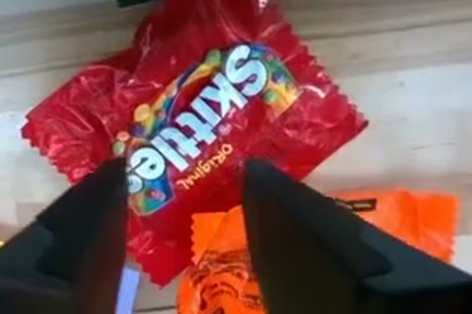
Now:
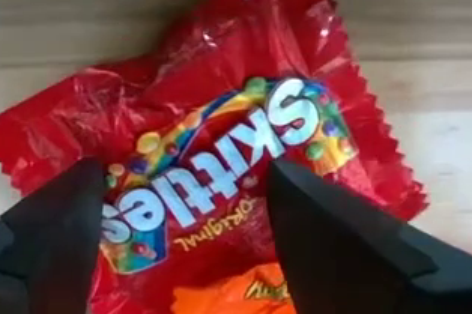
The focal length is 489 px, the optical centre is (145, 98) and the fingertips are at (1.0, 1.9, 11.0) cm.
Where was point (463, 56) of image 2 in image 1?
[399, 28]
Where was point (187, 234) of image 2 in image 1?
[185, 176]
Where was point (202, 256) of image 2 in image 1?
[200, 191]
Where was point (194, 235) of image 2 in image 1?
[190, 175]
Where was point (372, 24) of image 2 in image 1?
[324, 11]
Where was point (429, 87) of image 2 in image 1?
[374, 55]
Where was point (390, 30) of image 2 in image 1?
[339, 15]
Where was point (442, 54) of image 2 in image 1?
[384, 28]
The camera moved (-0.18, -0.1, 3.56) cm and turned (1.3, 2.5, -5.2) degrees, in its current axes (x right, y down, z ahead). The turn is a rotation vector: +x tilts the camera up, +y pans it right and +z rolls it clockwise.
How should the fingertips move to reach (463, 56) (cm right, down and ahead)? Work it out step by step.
In image 1: (399, 28)
Lens distortion: small
Corrected for the turn = (399, 28) rotated by (-1.3, -2.5, 5.2) degrees = (377, 62)
Parallax in x = 377 − 463 = -86 px
Pixels from centre = 377 − 145 = 232 px
Depth = (focal length × move right − pixels from centre × move ahead) ÷ parallax = (489 × (-0.18) − 232 × 3.56) ÷ (-86) = (-88.02 − 825.92) ÷ (-86) = -913.94 ÷ (-86) = 10.6 cm
Right of the camera = (x − centre x) × depth ÷ focal length = (463 − 145) × 10.6 ÷ 489 = 6.9 cm
Down from the camera = (y − centre y) × depth ÷ focal length = (56 − 98) × 10.6 ÷ 489 = -0.9 cm
From the fingertips = (right, down, depth) − fingertips = (6.9, -0.9, 10.6) − (1.0, 1.9, 11.0) = (5.9, -2.8, -0.4) cm
Would the fingertips close on that exact spot? no
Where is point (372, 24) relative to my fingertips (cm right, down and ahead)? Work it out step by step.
In image 1: (324, 11)
Lens distortion: small
Corrected for the turn = (324, 11) rotated by (-1.3, -2.5, 5.2) degrees = (306, 39)
Parallax in x = 306 − 372 = -66 px
Pixels from centre = 306 − 145 = 161 px
Depth = (focal length × move right − pixels from centre × move ahead) ÷ parallax = (489 × (-0.18) − 161 × 3.56) ÷ (-66) = (-88.02 − 573.16) ÷ (-66) = -661.18 ÷ (-66) = 10.0 cm
Right of the camera = (x − centre x) × depth ÷ focal length = (372 − 145) × 10.0 ÷ 489 = 4.6 cm
Down from the camera = (y − centre y) × depth ÷ focal length = (24 − 98) × 10.0 ÷ 489 = -1.5 cm
From the fingertips = (right, down, depth) − fingertips = (4.6, -1.5, 10.0) − (1.0, 1.9, 11.0) = (3.6, -3.4, -1.0) cm
Would the fingertips close on that exact spot? no
